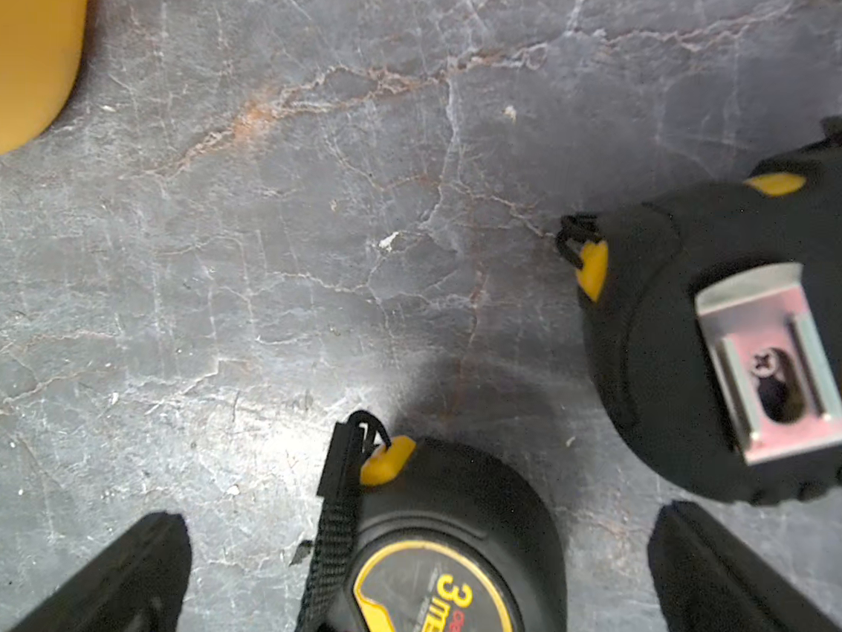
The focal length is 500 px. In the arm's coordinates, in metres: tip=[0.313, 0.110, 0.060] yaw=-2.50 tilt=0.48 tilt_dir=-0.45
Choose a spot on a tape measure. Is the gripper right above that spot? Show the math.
Tape measure: pixel (441, 630)
Where the gripper would land: (442, 497)
Gap right in the picture ≈ 0.001 m
Gap up in the picture ≈ -0.027 m
Picture right, in the arm's axes = (cos(yaw), sin(yaw)) = (cos(-2.50), sin(-2.50)) = (-0.801, -0.598)
Picture up, in the arm's axes = (-sin(yaw), cos(yaw)) = (0.598, -0.801)
Move = gap right × picture right + gap up × picture up = 0.001 × (-0.801, -0.598) + (-0.027) × (0.598, -0.801) = (-0.017, 0.021) m
Target = tip + move = (0.313, 0.110) + (-0.017, 0.021) = (0.296, 0.131) m
Length of the move = √((-0.017)² + 0.021²) = 0.027 m
Lined up (within 0.02 m)? 0.027 ≥ 0.02, so no
